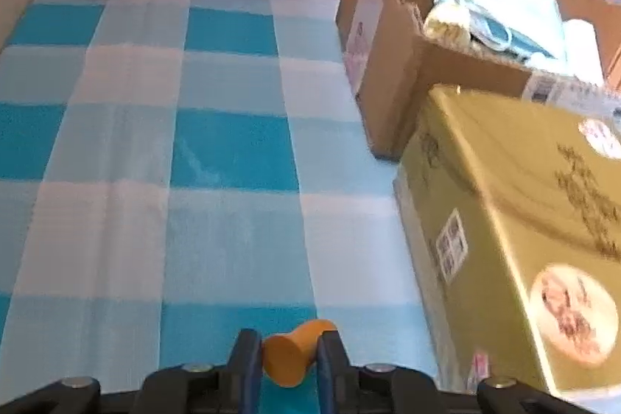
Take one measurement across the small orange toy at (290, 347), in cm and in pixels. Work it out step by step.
True size ~ 2.2 cm
Edge pixels: (270, 379), (310, 319)
Size in pixels = sqrt((310 - 270)**2 + (379 - 319)**2) = 72 px
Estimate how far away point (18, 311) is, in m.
0.18
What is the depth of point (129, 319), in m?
0.18
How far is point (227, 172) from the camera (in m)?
0.24
